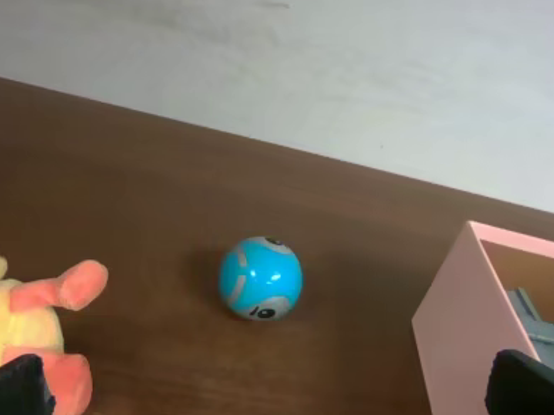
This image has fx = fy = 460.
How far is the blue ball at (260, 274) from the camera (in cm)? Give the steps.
True size ≈ 5.7 cm
Edge pixels: (260, 237), (260, 320)
Size in the image = 320 − 237 = 83 px
Depth = focal length × true size / size in the image = 460 × 5.7 / 83 = 31.6 cm
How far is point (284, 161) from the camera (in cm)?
58.8
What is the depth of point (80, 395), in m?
0.20
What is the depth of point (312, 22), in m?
0.54
